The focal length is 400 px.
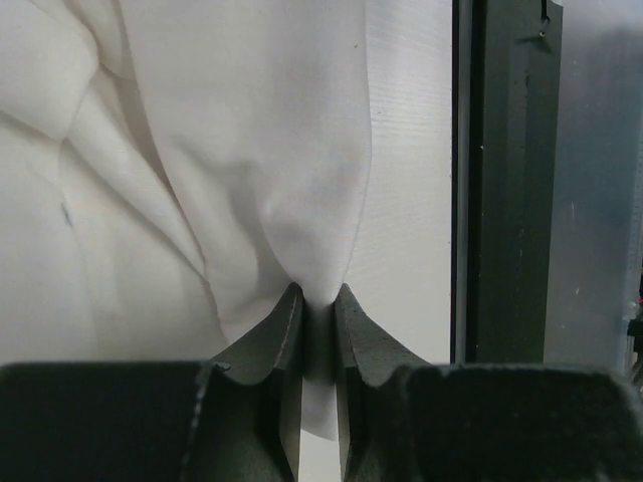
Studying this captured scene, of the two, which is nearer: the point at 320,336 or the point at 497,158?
the point at 320,336

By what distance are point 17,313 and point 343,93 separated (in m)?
0.12

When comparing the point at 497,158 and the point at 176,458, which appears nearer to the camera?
the point at 176,458

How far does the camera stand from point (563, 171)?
38.4cm

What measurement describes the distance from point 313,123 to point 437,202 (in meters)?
0.14

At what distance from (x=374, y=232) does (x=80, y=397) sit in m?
0.19

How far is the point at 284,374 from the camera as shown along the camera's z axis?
76 mm

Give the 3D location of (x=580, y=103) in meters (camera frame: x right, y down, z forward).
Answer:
(0.266, -0.146, 0.396)

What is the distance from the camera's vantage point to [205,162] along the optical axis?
141mm

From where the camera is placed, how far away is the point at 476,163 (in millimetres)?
290

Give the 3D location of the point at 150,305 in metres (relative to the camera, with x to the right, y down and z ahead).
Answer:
(-0.059, 0.020, 0.143)

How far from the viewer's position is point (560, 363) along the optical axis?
439 millimetres

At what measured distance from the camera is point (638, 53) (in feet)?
1.67

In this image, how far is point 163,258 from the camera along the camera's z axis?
0.14 metres

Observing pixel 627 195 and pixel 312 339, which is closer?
pixel 312 339

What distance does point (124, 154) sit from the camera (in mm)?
128

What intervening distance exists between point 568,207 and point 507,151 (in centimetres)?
14.6

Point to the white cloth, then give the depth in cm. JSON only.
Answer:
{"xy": [251, 151], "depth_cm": 14.4}
